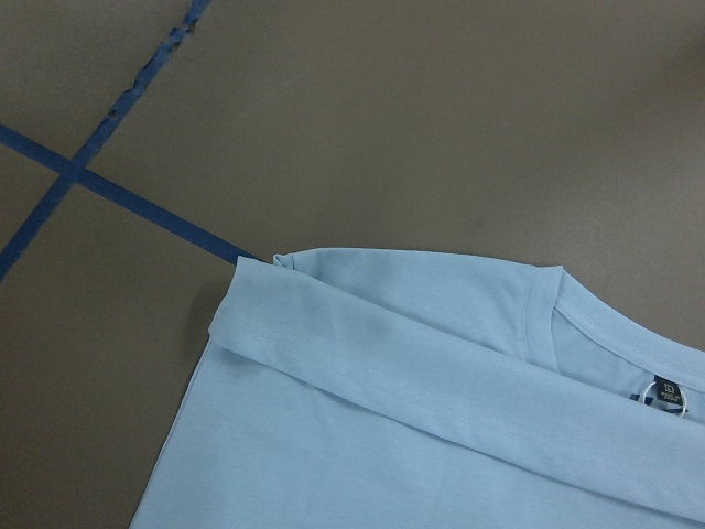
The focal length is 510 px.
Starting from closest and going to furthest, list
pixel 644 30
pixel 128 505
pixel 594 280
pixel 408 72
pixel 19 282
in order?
pixel 128 505
pixel 19 282
pixel 594 280
pixel 408 72
pixel 644 30

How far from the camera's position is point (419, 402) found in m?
0.277

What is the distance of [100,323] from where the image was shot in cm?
27.4

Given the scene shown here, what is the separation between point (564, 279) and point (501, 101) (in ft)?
0.410

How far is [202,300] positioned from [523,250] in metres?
0.192

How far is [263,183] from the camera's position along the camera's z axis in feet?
1.004

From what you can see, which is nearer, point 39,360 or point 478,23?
point 39,360

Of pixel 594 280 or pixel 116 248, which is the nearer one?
pixel 116 248

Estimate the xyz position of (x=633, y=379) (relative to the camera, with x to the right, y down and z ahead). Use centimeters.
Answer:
(16.4, 6.5, 29.8)

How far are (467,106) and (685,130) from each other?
0.156 metres

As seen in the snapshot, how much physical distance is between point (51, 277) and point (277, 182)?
0.134 meters

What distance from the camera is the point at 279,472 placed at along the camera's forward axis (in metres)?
0.263

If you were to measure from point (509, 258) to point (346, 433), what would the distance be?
141mm

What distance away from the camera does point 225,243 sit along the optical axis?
0.294 meters

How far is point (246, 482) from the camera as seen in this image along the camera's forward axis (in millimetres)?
260

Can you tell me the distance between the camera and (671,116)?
1.163 ft

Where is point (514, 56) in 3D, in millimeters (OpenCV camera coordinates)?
(111, -145, 352)

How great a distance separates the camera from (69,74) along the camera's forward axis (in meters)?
0.310

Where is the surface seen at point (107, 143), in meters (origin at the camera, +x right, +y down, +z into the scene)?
(-0.145, -0.073, 0.301)

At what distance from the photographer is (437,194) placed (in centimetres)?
31.7

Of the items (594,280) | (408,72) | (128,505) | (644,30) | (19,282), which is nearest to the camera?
(128,505)

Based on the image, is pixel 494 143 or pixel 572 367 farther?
pixel 494 143

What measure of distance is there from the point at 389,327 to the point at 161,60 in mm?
218
